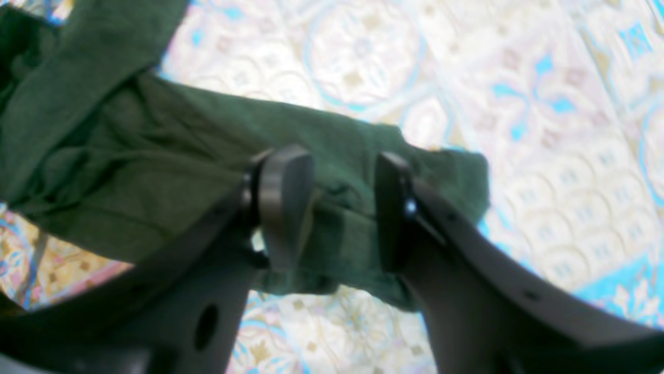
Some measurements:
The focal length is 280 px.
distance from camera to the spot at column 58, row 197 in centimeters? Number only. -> 21.8
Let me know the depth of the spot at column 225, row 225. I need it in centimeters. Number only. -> 7.7
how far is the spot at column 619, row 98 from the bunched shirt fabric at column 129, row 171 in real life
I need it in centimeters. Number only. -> 35.5
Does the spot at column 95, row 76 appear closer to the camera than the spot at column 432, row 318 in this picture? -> Nope.
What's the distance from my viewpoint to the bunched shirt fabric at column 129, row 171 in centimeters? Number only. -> 21.4
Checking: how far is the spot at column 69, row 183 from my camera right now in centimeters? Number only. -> 21.7
